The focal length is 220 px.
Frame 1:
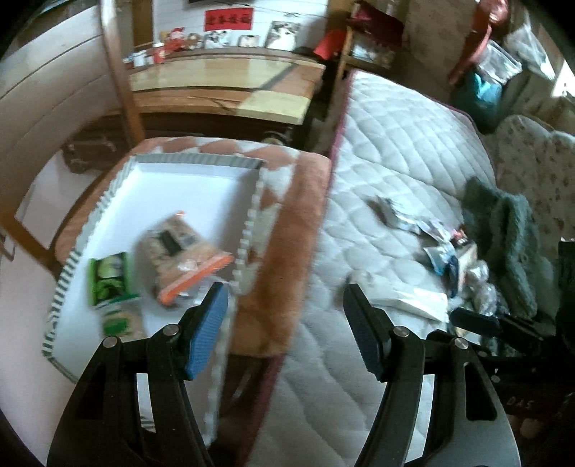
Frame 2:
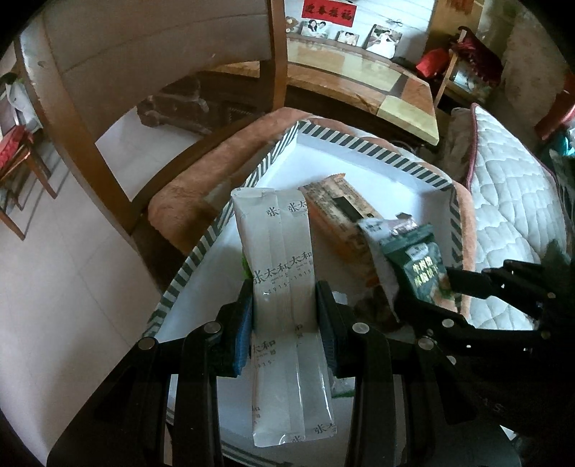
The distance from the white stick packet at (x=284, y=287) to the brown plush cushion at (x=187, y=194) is 17.2 centimetres.
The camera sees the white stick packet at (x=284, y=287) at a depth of 11.0 centimetres.
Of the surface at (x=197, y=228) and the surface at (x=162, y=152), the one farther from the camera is the surface at (x=162, y=152).
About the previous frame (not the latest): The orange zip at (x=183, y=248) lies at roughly 18.1 centimetres from the camera.
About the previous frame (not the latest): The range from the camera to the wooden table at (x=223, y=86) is 57.3 centimetres.
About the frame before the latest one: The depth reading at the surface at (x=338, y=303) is 25.5 centimetres.
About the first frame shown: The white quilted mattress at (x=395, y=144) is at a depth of 43.1 centimetres.
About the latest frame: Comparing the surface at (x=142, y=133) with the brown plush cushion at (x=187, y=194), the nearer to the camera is the brown plush cushion at (x=187, y=194).
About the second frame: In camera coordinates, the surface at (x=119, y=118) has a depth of 15.7 centimetres.
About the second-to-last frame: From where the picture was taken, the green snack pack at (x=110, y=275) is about 18.0 centimetres away.
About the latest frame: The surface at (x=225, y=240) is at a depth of 19.0 centimetres.
